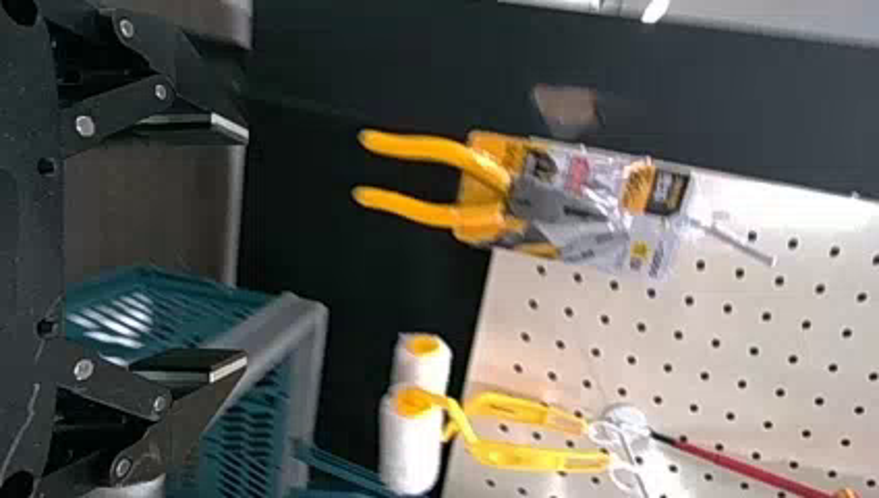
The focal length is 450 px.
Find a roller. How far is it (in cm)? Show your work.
Pixel: (415, 436)
Edges: (380, 439), (440, 439)
Size in the image = 440 - 380 = 60 px
Actual size ~ 4.2 cm
Depth = focal length * actual size / size in the image = 450 * 4.2 / 60 = 31.5 cm
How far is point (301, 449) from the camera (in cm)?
35.1
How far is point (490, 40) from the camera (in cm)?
38.7
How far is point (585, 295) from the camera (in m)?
0.361
